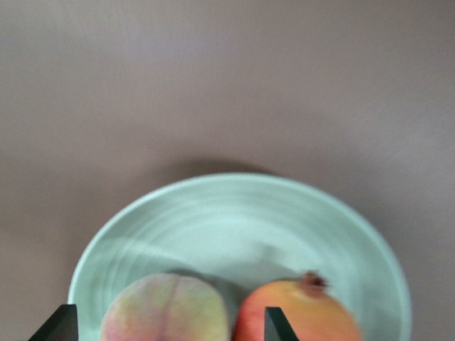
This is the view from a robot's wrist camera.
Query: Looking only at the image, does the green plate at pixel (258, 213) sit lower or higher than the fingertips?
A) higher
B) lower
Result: A
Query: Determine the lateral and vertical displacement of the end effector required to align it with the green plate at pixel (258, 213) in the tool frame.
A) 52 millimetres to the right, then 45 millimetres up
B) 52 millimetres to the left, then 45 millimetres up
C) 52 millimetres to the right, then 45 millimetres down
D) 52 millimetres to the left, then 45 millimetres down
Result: A
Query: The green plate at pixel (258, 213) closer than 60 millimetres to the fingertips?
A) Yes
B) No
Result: B
